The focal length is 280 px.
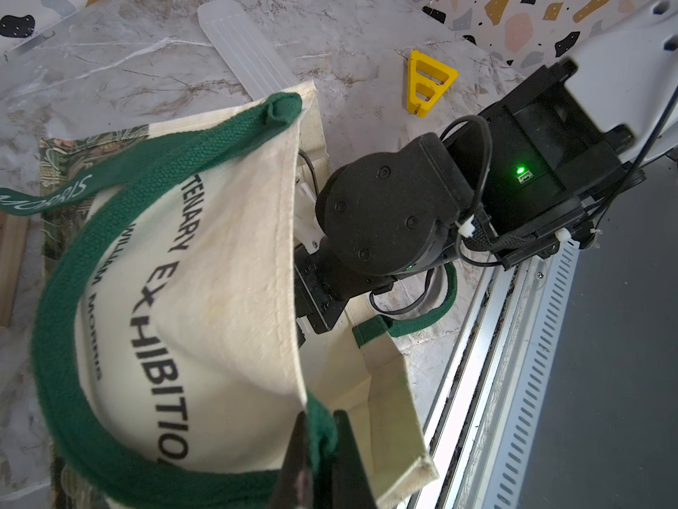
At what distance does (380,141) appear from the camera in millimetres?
472

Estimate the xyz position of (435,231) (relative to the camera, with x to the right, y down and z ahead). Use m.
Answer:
(0.044, -0.009, 0.133)

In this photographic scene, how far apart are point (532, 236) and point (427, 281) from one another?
225mm

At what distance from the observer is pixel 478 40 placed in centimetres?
65.0

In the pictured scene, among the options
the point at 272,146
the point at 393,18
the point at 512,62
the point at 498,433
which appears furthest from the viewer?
the point at 512,62

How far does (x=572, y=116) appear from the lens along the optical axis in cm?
15.8

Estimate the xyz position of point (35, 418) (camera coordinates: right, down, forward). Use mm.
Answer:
(-291, 147, 256)

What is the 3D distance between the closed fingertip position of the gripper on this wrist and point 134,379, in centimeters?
8.4

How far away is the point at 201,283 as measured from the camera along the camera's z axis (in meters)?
0.112

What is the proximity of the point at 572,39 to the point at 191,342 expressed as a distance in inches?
31.52

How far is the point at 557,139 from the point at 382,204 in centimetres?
10.3

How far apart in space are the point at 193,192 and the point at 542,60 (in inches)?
29.83

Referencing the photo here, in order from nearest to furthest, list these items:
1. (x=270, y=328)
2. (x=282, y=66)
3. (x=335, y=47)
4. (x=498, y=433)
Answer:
1. (x=270, y=328)
2. (x=498, y=433)
3. (x=282, y=66)
4. (x=335, y=47)

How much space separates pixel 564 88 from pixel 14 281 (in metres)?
0.487

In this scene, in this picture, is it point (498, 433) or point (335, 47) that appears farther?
point (335, 47)

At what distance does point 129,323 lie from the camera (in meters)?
0.130

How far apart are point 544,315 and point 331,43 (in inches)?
21.62

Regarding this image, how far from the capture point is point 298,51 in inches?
19.88

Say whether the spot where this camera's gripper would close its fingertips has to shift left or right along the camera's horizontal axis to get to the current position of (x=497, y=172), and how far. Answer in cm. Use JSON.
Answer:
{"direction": "right", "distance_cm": 9.6}

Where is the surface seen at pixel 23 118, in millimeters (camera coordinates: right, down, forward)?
(-405, -164, 357)

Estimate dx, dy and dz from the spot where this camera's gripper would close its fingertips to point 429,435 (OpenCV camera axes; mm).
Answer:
(109, 146, 241)

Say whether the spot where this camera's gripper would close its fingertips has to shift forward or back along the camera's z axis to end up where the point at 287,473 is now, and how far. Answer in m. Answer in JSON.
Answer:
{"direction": "back", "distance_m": 0.024}

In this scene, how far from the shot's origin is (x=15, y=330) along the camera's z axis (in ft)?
0.904

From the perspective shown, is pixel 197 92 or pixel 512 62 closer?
pixel 197 92

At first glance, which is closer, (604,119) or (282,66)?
(604,119)

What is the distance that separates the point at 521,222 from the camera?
0.169 meters

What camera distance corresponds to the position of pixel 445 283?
0.407 meters
